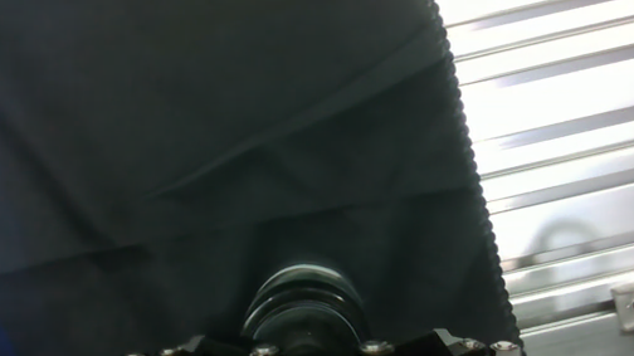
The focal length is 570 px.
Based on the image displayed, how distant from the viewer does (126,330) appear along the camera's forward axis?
0.371m

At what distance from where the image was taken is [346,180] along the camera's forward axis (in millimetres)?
370

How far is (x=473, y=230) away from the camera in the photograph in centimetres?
36.9

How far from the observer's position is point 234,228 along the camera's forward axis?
0.371 metres

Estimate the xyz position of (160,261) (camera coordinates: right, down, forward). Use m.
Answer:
(-0.101, 0.054, 0.371)

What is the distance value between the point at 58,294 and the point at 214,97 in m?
0.162

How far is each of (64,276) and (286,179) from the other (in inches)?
6.11

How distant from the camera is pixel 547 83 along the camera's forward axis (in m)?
0.372

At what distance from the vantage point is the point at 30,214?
0.372 m

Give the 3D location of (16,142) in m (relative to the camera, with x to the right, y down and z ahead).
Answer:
(-0.193, -0.023, 0.372)

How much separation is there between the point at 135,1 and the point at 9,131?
116 millimetres

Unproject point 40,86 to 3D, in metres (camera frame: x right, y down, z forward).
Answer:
(-0.178, -0.059, 0.372)

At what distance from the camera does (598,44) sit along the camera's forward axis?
371mm

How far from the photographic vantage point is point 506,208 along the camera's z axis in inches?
14.64

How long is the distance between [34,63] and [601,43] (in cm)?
37.0

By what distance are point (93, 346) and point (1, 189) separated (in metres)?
0.117

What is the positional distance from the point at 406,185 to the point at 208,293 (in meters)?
0.147

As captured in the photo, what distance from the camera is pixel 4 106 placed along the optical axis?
0.372 m
